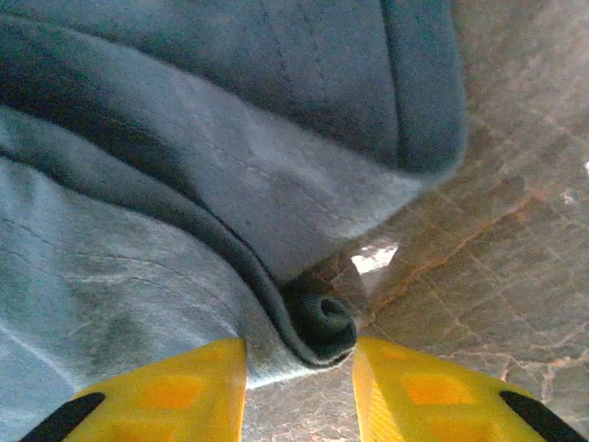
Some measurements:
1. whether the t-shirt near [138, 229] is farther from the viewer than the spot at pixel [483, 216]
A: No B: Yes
B
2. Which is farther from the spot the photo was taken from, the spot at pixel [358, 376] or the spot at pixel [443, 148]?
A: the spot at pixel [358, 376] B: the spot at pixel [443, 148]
A
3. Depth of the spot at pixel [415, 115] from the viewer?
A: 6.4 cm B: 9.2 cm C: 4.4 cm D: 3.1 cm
A
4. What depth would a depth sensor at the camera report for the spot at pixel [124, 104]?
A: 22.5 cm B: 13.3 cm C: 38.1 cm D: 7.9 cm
D
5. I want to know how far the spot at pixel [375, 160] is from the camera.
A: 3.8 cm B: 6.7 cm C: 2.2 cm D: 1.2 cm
B
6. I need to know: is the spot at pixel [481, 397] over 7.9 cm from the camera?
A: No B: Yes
A
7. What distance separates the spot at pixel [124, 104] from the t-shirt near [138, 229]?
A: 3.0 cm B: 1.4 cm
A
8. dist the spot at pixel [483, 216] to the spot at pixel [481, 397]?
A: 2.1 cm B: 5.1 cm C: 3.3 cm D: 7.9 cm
C
